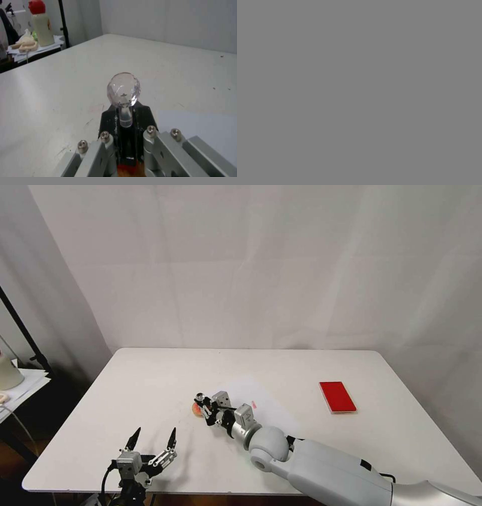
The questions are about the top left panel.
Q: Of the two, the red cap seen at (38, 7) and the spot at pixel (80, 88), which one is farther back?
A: red cap seen at (38, 7)
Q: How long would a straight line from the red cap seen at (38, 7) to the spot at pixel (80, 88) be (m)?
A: 0.596
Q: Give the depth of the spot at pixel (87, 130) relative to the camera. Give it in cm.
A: 19.3
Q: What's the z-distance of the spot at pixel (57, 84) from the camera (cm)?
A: 29.8
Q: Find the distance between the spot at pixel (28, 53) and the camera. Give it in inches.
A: 24.6
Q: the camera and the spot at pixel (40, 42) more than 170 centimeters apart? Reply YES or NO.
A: NO
